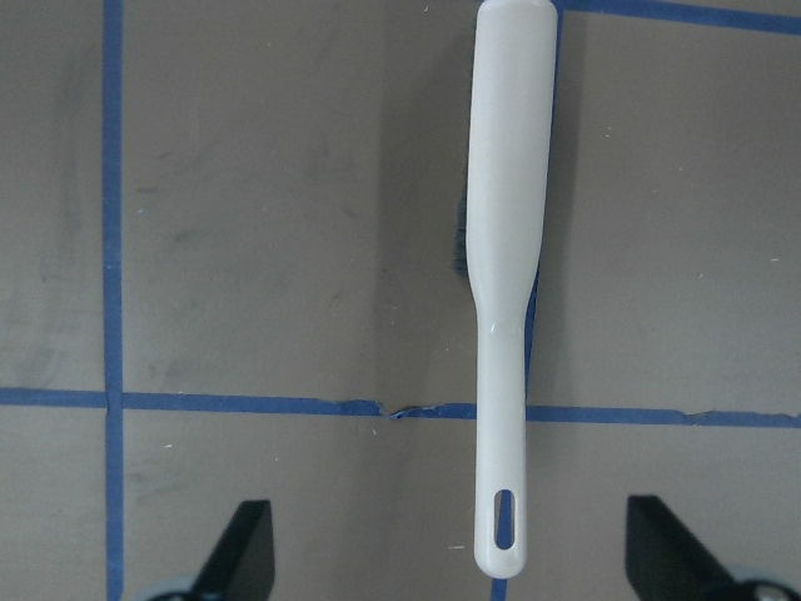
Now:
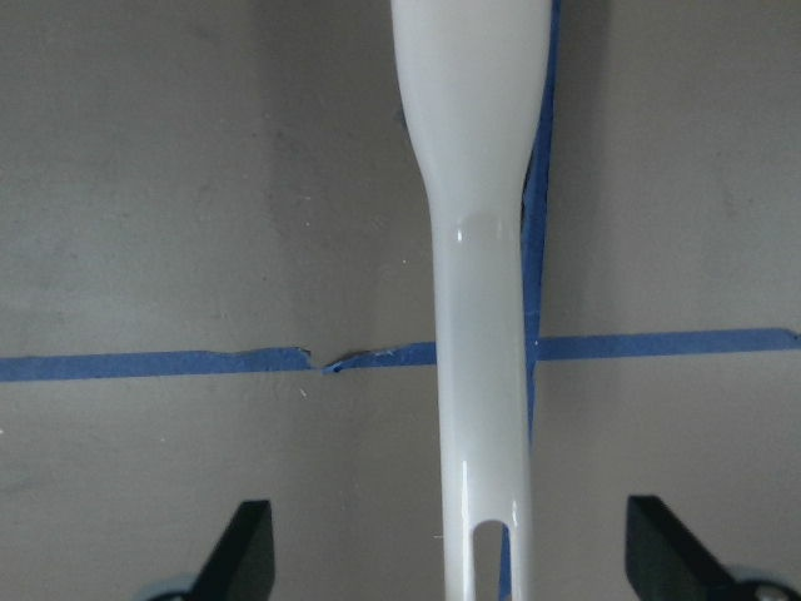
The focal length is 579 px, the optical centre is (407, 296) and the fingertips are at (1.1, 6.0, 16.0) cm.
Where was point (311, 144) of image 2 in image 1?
[400, 277]
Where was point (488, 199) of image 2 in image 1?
[510, 314]
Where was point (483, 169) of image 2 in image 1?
[509, 298]
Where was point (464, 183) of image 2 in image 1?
[499, 304]
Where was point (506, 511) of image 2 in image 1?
[514, 488]
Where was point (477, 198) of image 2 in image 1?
[506, 310]
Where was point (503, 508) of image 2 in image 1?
[513, 485]
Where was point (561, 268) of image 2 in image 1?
[541, 361]
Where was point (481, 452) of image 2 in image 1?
[501, 451]
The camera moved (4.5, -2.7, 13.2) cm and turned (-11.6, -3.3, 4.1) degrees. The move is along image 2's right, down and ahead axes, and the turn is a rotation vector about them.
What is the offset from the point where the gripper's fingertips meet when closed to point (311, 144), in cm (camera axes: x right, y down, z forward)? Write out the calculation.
In image 1: (400, 277)
Lens distortion: small
With the camera's turn undone = (400, 277) rotated by (11.6, 3.3, -4.1) degrees = (428, 157)
Shift in x = 428 - 311 = 117 px
Pixels from centre = 428 - 407 = 21 px
Depth = (focal length * move right - pixels from centre * move ahead) / shift = (579 * 4.5 - 21 * 13.2) / 117 = (2605.5 - 277.2) / 117 = 2328.3 / 117 = 19.9 cm
Right of the camera = (x - centre x) * depth / focal length = (311 - 407) * 19.9 / 579 = -3.3 cm
Down from the camera = (y - centre y) * depth / focal length = (144 - 296) * 19.9 / 579 = -5.2 cm
Offset = (right, down, depth) - fingertips = (-3.3, -5.2, 19.9) - (1.1, 6.0, 16.0) = (-4.4, -11.2, 3.9) cm
Would closing now pinch that exact spot? no
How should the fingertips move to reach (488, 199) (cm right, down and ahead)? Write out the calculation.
In image 1: (510, 314)
Lens distortion: small
With the camera's turn undone = (510, 314) rotated by (11.6, 3.3, -4.1) degrees = (544, 186)
Shift in x = 544 - 488 = 56 px
Pixels from centre = 544 - 407 = 137 px
Depth = (focal length * move right - pixels from centre * move ahead) / shift = (579 * 4.5 - 137 * 13.2) / 56 = (2605.5 - 1808.4) / 56 = 797.1 / 56 = 14.2 cm
Right of the camera = (x - centre x) * depth / focal length = (488 - 407) * 14.2 / 579 = 2.0 cm
Down from the camera = (y - centre y) * depth / focal length = (199 - 296) * 14.2 / 579 = -2.4 cm
Offset = (right, down, depth) - fingertips = (2.0, -2.4, 14.2) - (1.1, 6.0, 16.0) = (0.9, -8.4, -1.8) cm
Would closing now pinch that exact spot? no
